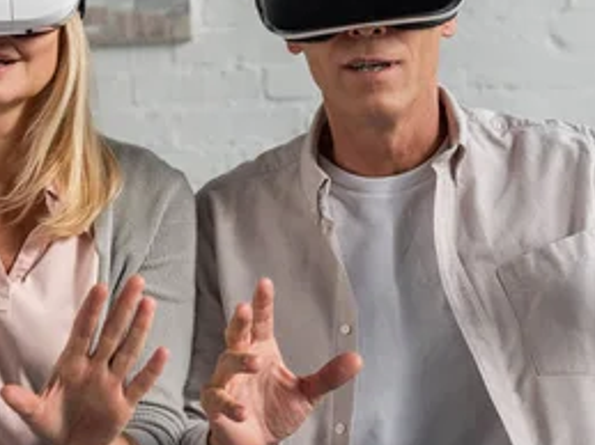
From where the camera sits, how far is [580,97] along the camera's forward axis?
136 inches

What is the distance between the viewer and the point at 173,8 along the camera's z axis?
11.3ft

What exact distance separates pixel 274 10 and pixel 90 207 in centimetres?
29

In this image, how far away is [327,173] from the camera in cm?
191

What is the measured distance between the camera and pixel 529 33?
346cm

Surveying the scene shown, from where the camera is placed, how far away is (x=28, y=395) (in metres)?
1.54

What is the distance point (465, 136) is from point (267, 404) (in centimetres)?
42

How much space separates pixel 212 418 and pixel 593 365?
17.1 inches

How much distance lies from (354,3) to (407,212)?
0.26 metres

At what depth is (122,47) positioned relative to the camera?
3468 mm

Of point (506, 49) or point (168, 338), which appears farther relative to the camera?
point (506, 49)

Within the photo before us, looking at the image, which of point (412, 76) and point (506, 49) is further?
point (506, 49)

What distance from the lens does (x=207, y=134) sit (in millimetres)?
3484

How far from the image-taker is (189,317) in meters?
1.82

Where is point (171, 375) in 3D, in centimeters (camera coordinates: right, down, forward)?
(-13, 16, 177)

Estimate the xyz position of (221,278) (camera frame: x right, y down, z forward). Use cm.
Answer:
(-8, 6, 188)

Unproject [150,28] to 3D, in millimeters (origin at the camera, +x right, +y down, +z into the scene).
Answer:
(-302, -399, 3447)

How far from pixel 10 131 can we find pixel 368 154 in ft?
1.30

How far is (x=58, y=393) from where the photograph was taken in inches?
62.3

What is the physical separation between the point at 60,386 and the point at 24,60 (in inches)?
14.8

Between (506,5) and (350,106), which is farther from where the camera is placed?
(506,5)
